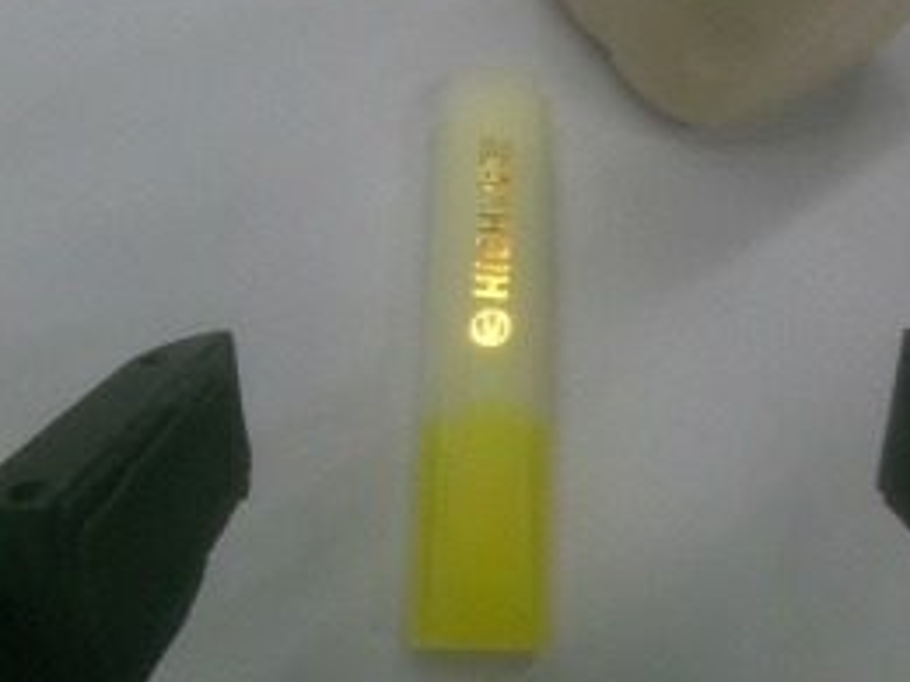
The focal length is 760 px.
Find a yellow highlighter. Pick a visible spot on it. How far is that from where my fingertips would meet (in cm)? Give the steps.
Where the fingertips would meet: at (555, 369), depth ≈ 11.4 cm
Yellow highlighter: at (488, 358), depth ≈ 14.4 cm
Ahead = object depth - fingertip depth = 14.4 - 11.4 = 3.0 cm
Right of the fingertips ≈ -1.0 cm
Down from the fingertips ≈ 0.0 cm
Total distance = √(ahead² + right² + down²) = √(3.0² + (-1.0)² + 0.0²) = 3.2 cm
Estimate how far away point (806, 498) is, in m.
0.16
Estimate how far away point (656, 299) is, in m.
0.17
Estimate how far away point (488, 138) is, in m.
0.16
